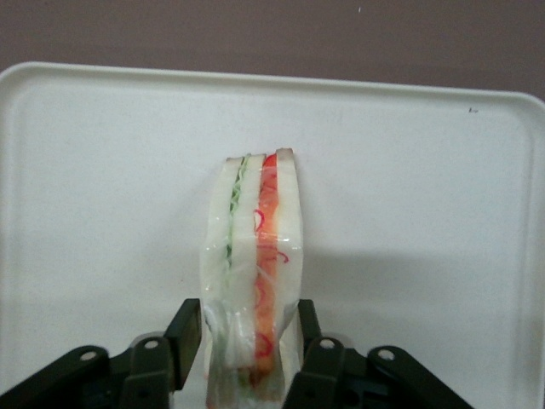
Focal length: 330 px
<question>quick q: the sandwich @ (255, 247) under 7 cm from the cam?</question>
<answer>no</answer>
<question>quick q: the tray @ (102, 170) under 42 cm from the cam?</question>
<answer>yes</answer>
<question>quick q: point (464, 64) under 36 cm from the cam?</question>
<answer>yes</answer>
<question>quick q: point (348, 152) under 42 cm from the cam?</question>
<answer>yes</answer>
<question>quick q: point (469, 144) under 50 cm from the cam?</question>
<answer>yes</answer>
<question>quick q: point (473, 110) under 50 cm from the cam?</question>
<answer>yes</answer>
